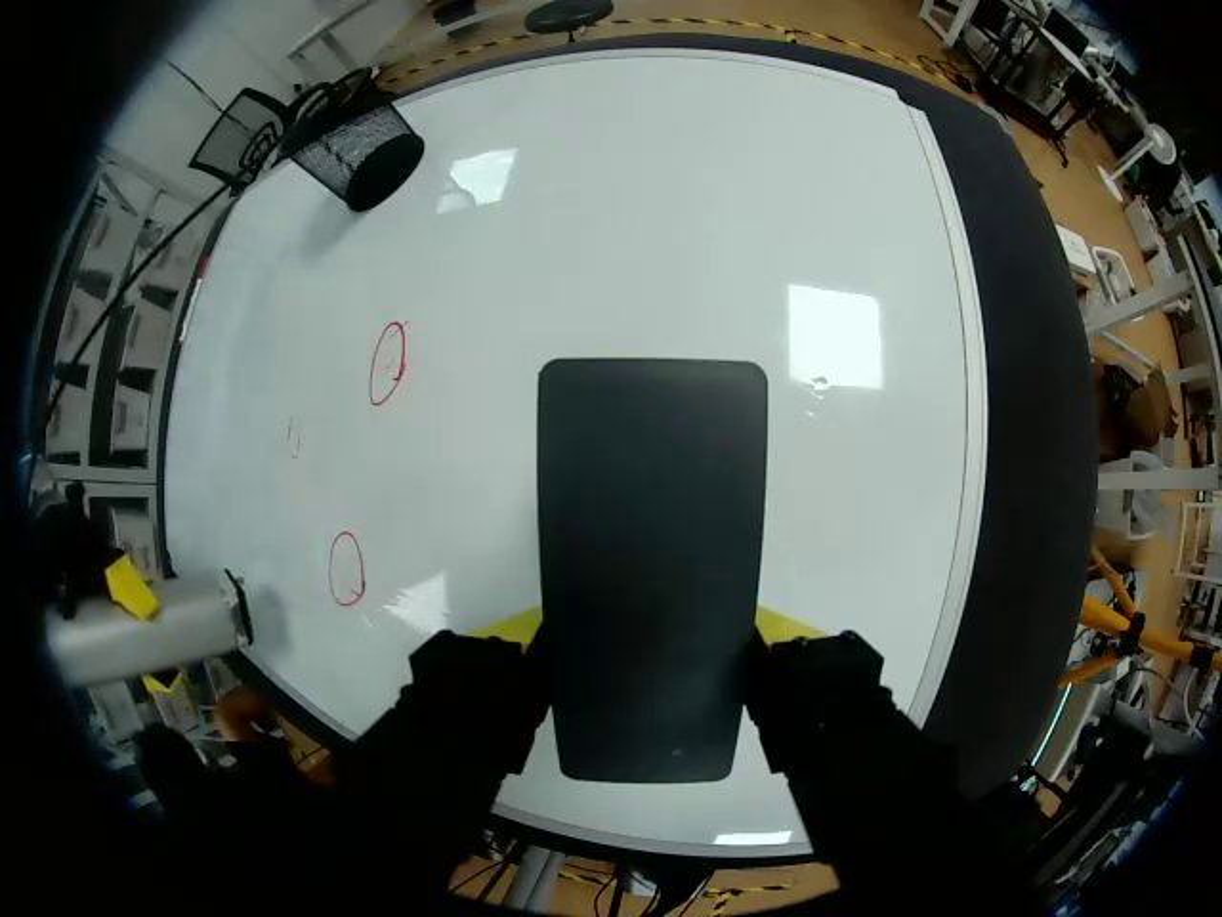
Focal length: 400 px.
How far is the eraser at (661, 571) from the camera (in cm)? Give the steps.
Actual span: about 4.8 cm
Endpoints: (541, 571), (758, 571)
Apparent span = 758 - 541 = 217 px
Distance from the camera = focal length * actual span / apparent span = 400 * 4.8 / 217 = 8.8 cm
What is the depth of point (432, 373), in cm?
20.0
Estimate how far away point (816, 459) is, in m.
0.174
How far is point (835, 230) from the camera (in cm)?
17.6
